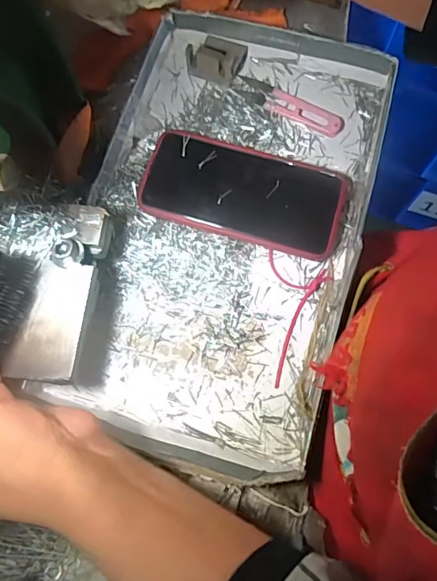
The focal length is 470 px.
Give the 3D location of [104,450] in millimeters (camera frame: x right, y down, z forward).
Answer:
(-60, 85, 255)

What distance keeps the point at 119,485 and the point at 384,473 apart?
0.141 metres

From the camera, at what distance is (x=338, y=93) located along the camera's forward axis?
0.414 meters

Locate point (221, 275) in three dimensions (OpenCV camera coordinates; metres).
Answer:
(0.002, -0.012, 0.377)

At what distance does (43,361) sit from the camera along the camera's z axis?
302 mm

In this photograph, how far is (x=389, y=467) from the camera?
10.04 inches

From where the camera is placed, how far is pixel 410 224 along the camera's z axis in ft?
3.453

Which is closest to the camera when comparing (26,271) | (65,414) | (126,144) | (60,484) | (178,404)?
(60,484)

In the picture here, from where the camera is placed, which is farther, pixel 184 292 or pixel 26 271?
pixel 184 292

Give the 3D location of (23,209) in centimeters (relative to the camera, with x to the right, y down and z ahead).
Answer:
(-13.2, -5.5, 32.1)

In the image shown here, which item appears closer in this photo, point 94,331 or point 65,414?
point 65,414

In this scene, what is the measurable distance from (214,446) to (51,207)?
0.203m

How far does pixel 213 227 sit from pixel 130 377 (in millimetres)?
132

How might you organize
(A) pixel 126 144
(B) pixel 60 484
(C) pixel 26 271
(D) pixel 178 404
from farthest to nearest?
(A) pixel 126 144
(D) pixel 178 404
(C) pixel 26 271
(B) pixel 60 484

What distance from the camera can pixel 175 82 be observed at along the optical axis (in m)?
0.424

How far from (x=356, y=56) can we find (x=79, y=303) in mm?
312

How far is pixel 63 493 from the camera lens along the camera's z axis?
0.230 m

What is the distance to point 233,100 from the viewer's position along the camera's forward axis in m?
0.414

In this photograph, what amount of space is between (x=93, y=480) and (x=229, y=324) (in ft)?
0.534

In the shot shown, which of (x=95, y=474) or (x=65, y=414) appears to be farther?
(x=65, y=414)

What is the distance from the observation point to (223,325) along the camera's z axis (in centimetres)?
36.9

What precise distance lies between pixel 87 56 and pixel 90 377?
0.284m

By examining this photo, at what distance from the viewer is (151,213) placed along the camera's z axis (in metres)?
0.380
